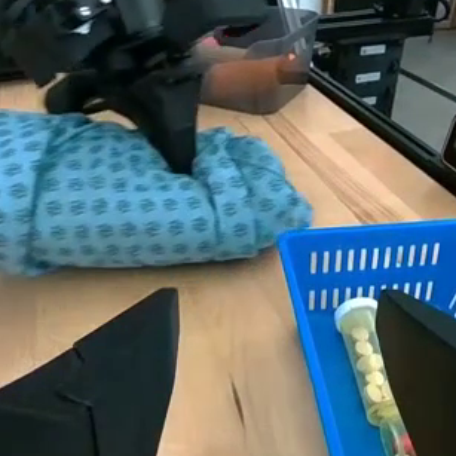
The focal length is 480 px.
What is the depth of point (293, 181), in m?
0.446
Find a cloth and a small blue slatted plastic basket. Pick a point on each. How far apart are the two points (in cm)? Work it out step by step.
Cloth: pixel (58, 193), depth ≈ 28.9 cm
Small blue slatted plastic basket: pixel (438, 260), depth ≈ 29.3 cm
Difference in the image plane ≈ 23.5 cm
Depth difference = 29.3 - 28.9 = 0.4 cm
Straight-line distance = √(difference in the image plane² + depth difference²) = √(23.5² + 0.4²) = 23.5 cm
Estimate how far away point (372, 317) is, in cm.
27.9
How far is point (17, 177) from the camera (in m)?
0.282
